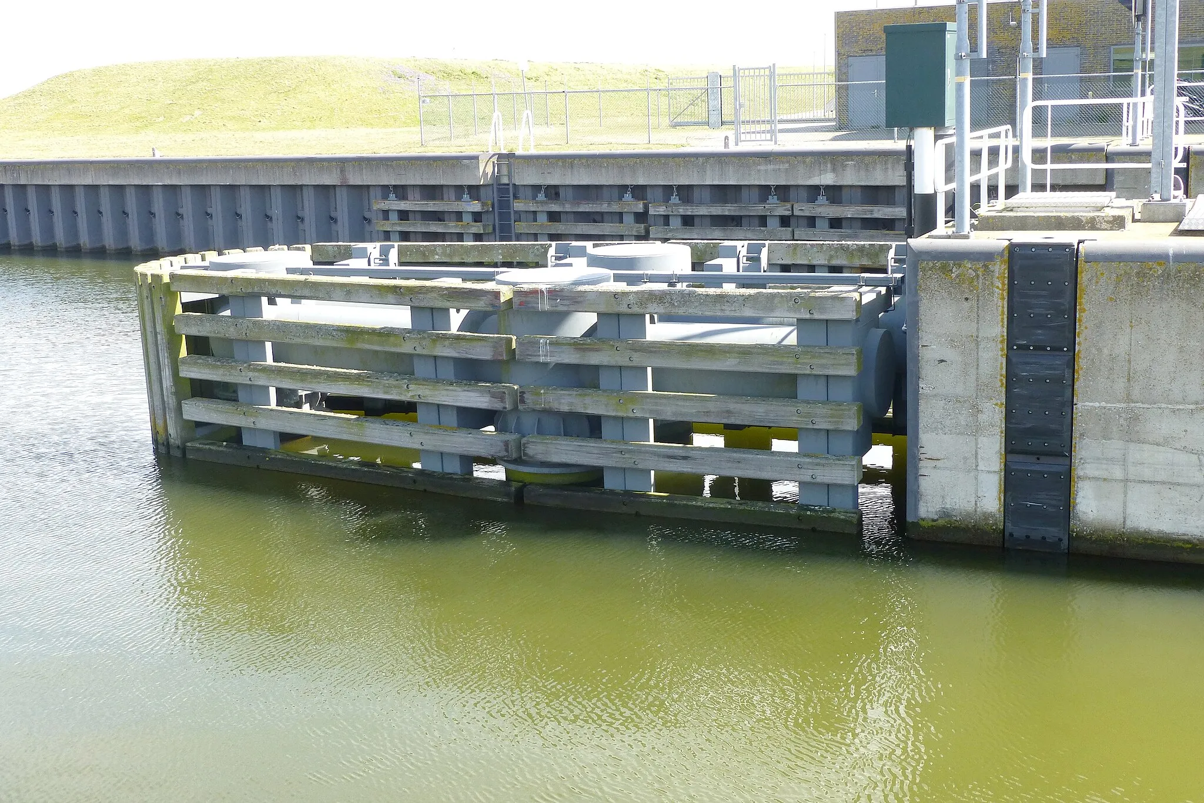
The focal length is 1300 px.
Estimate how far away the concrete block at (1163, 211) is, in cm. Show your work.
Endpoints: (1140, 211), (1186, 211)
Physical size ≈ 37.8 cm
Size in the image = 1186 - 1140 = 46 px
Distance from the camera = focal length · physical size / size in the image = 1300 · 37.8 / 46 = 1068.3 cm
